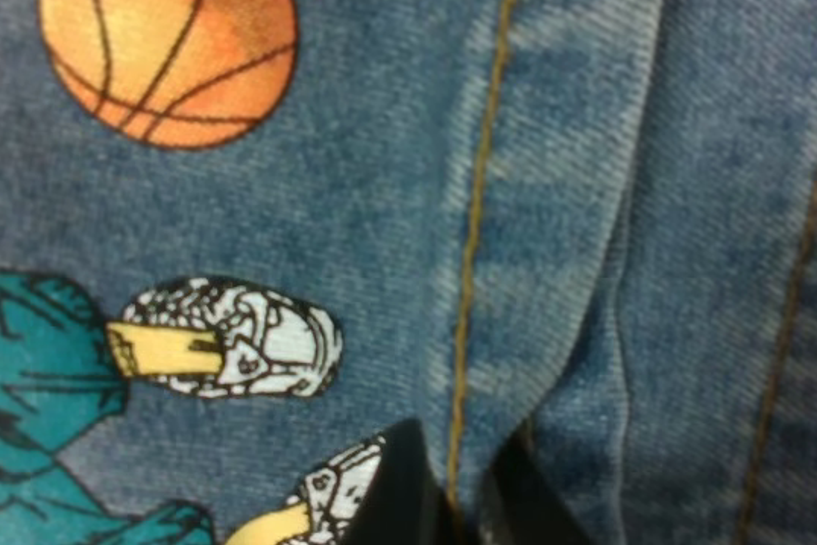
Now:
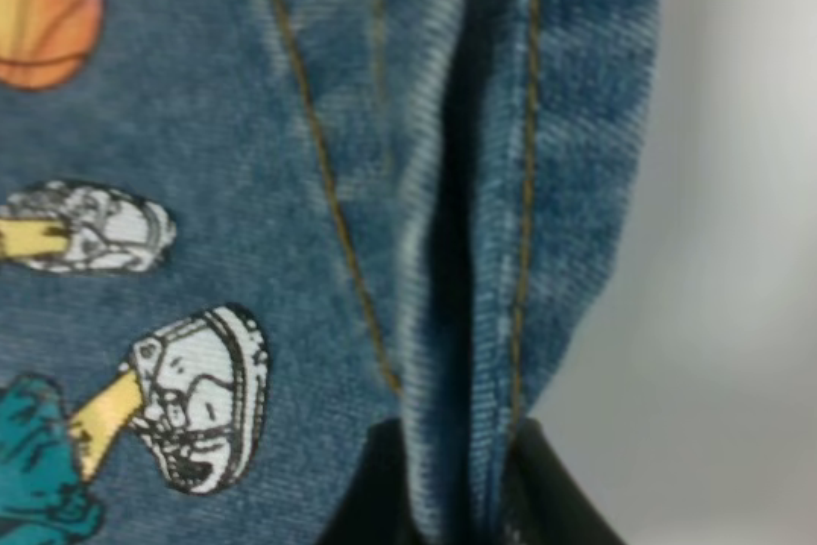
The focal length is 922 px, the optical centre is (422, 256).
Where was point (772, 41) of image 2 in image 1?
out of view
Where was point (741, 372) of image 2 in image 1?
out of view
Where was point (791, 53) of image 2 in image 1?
out of view
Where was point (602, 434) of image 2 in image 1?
out of view
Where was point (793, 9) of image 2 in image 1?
out of view
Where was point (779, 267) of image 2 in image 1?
out of view
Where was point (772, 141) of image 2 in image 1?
out of view
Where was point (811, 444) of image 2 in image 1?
out of view
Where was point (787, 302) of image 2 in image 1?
out of view
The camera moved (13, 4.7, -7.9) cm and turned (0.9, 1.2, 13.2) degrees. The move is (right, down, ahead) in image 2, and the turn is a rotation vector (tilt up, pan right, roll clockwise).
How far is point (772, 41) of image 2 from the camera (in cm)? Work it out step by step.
Match in image 1: out of view, so can't triangulate
Depth ≈ 24.7 cm
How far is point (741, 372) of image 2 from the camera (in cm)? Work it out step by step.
Match in image 1: out of view, so can't triangulate
Depth ≈ 26.5 cm
